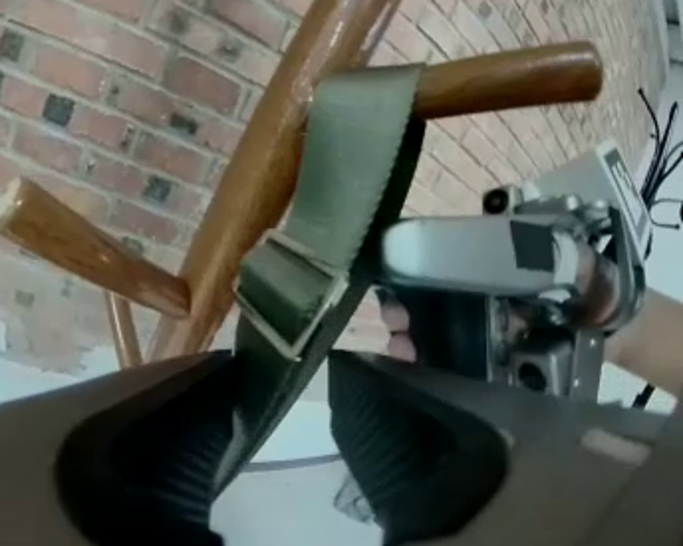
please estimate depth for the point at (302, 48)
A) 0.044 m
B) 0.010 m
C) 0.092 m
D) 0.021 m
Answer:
C
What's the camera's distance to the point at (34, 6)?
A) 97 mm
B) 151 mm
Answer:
B
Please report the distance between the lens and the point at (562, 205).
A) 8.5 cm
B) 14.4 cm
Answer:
B
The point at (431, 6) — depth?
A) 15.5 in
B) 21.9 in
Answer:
A
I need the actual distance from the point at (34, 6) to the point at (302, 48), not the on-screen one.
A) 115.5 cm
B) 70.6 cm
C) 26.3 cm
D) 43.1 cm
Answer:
D
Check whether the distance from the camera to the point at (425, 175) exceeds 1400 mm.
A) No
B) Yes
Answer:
A
